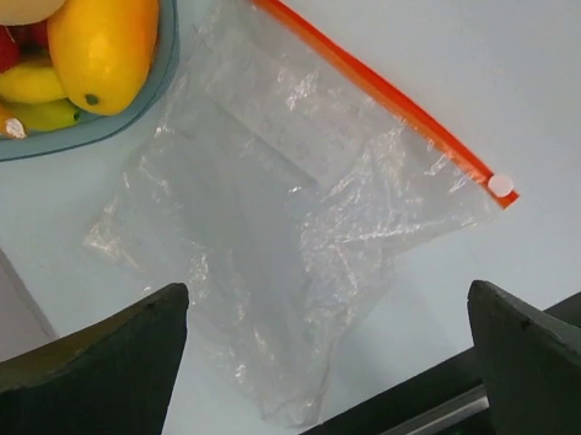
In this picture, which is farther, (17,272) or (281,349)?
(17,272)

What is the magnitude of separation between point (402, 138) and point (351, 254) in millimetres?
96

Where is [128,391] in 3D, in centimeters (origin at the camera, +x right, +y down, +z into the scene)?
(-3.6, 3.9, 10.8)

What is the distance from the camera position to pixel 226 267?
0.388 metres

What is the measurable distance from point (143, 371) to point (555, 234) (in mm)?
326

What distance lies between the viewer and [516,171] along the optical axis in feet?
1.123

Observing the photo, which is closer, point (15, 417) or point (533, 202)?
point (15, 417)

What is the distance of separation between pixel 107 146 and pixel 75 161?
3.1 centimetres

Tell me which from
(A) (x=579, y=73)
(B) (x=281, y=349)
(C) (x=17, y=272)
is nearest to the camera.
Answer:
(A) (x=579, y=73)

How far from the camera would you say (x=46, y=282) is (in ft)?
1.377

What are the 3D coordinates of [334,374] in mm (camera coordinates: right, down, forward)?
(36, 127, 383)

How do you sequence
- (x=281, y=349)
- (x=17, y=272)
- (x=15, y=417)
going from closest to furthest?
(x=15, y=417) → (x=281, y=349) → (x=17, y=272)

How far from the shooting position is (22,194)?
41.4 cm

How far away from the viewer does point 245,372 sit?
39.5 cm

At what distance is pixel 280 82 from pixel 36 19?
0.161 meters

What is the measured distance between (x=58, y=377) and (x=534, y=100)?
350 millimetres

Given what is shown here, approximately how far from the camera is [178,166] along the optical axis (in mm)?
385

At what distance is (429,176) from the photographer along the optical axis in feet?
1.157

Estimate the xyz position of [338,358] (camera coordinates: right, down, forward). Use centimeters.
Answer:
(3.8, 11.3, 38.1)

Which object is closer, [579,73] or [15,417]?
[15,417]

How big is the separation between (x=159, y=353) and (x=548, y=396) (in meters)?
0.093

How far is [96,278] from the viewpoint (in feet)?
1.346

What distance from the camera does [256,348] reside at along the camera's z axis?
0.391 meters
